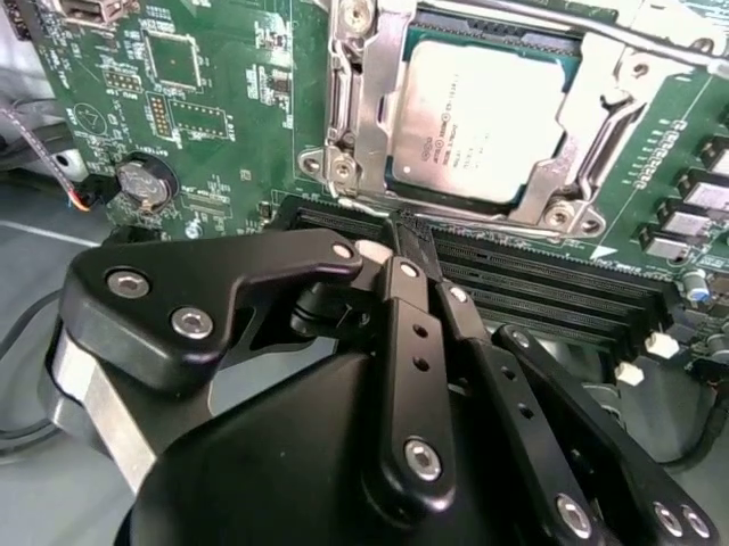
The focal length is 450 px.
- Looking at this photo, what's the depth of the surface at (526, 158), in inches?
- That's 5.0 inches.
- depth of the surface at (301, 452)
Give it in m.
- Roughly 0.065 metres from the viewpoint.
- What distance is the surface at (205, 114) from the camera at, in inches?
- Looks like 5.9 inches.
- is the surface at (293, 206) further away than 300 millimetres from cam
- nope
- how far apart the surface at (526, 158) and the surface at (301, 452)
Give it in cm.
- Roughly 10.2 centimetres.
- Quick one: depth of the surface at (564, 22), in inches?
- 4.1 inches, roughly.
